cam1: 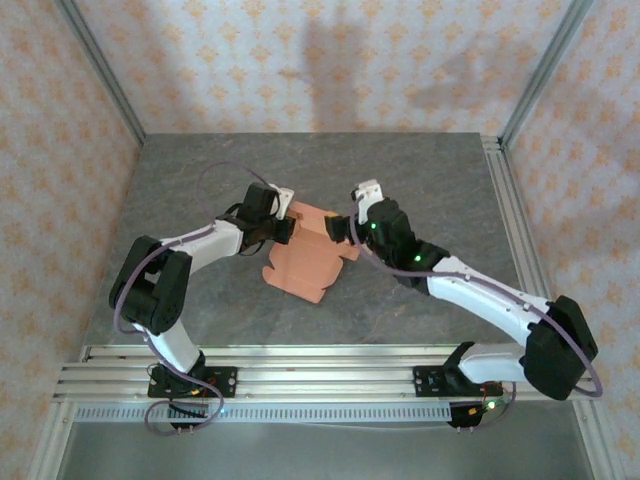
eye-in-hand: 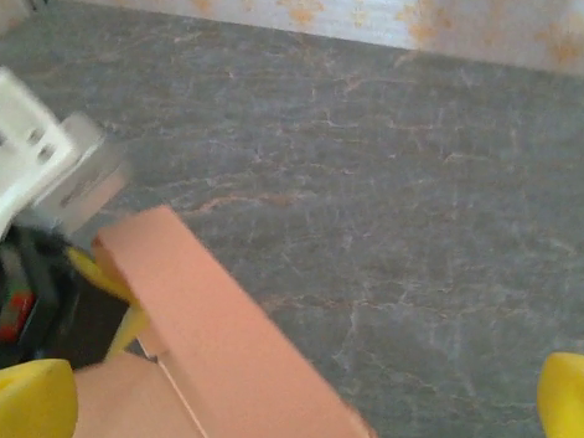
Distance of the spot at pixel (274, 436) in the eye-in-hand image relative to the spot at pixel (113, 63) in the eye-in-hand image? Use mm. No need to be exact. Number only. 531
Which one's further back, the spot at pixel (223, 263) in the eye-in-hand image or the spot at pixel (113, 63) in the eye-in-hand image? spot at pixel (113, 63) in the eye-in-hand image
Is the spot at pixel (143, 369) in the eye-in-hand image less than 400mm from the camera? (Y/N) Y
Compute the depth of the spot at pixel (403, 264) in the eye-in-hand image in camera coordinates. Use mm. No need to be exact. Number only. 360
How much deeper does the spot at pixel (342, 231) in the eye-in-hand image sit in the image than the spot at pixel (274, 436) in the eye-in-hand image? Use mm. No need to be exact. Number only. 213
